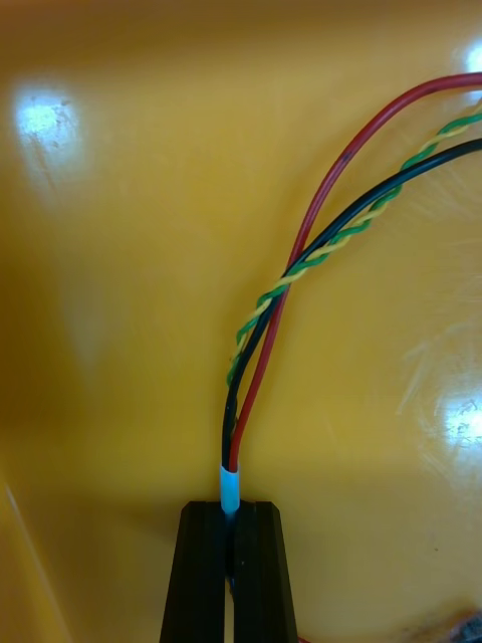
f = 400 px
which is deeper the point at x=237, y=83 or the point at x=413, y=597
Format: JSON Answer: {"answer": "point at x=413, y=597"}
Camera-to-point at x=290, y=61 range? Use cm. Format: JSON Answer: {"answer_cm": 6.7}
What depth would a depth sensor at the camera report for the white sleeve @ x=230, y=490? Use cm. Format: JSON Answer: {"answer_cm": 9.4}
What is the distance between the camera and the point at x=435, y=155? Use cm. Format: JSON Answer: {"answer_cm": 7.1}
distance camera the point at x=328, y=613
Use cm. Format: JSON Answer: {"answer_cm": 11.0}
